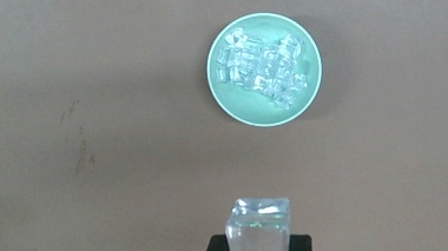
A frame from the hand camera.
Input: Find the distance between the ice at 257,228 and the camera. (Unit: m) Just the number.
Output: 0.157
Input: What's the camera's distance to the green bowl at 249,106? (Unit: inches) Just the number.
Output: 22.4
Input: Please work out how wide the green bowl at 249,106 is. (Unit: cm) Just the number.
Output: 13.6
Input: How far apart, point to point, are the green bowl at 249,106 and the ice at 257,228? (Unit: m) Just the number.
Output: 0.414
